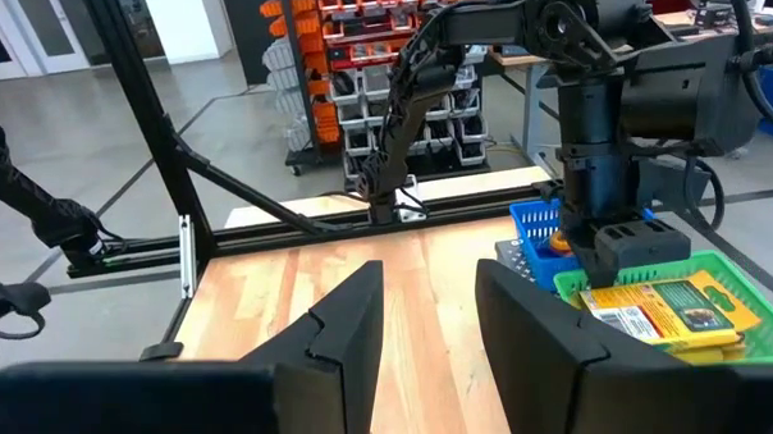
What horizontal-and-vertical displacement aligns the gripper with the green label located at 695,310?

right 253 mm / down 153 mm

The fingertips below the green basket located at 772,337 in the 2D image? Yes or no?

no

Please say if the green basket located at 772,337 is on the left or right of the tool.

right

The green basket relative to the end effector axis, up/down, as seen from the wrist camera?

down 158 mm

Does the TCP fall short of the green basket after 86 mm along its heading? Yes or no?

yes

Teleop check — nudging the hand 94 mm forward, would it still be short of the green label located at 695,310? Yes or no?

yes

